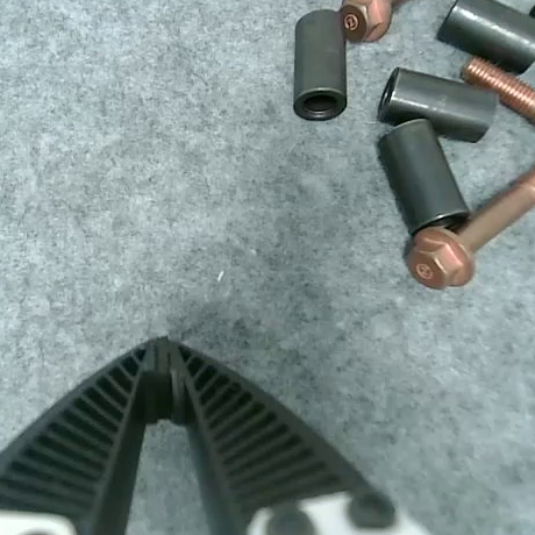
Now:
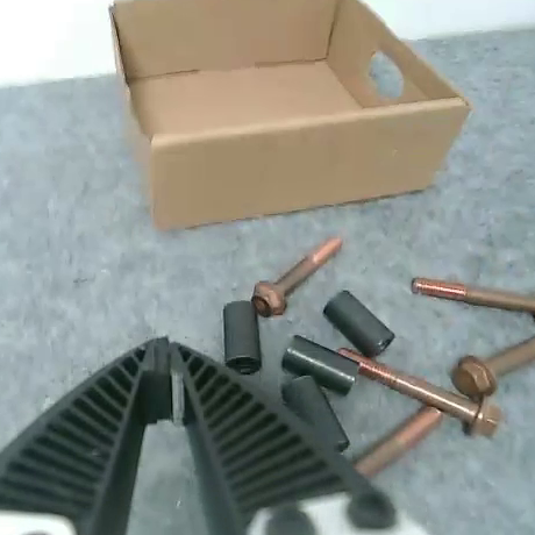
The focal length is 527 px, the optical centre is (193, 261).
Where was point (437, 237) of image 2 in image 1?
out of view
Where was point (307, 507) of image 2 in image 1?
on the gripper
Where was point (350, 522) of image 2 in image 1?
on the gripper
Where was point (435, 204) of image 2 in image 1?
out of view
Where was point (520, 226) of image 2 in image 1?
out of view
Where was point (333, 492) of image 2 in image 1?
on the gripper
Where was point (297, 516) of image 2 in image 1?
on the gripper
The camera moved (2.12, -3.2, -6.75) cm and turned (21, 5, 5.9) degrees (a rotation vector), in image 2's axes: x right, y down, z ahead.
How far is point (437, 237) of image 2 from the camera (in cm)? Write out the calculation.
Same point in image 1: out of view, so can't triangulate
Estimated depth ≈ 27.3 cm
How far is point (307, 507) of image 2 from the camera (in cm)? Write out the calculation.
Same point in image 1: it moves with the camera, so can't triangulate
Estimated depth ≈ 7.6 cm
